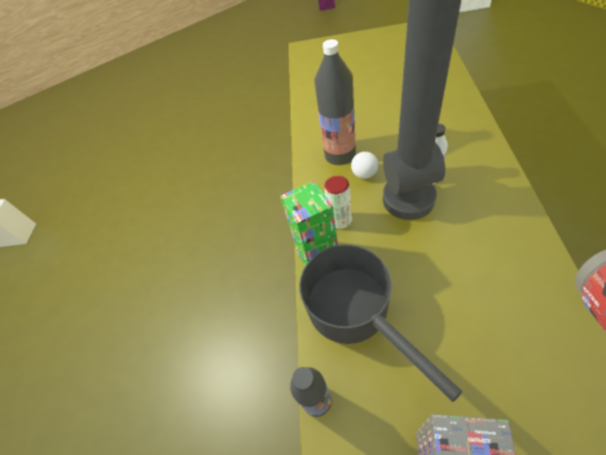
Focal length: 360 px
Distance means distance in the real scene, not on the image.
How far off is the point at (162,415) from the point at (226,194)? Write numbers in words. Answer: One hundred centimetres
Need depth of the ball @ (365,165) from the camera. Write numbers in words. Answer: Eighty-eight centimetres
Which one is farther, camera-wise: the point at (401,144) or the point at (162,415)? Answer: The point at (162,415)
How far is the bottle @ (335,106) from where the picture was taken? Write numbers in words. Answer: Eighty-two centimetres
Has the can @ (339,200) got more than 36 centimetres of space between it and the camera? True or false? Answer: True
